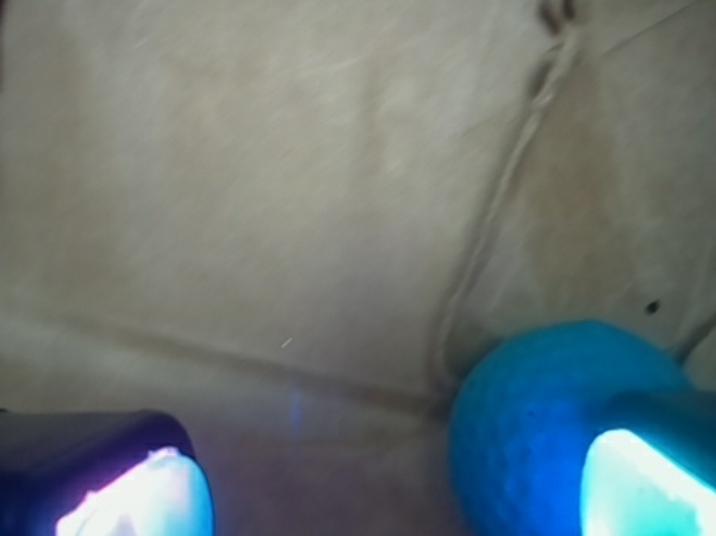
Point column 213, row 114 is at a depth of 10.1 centimeters.
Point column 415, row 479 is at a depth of 10.7 centimeters.
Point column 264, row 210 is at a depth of 10.4 centimeters.
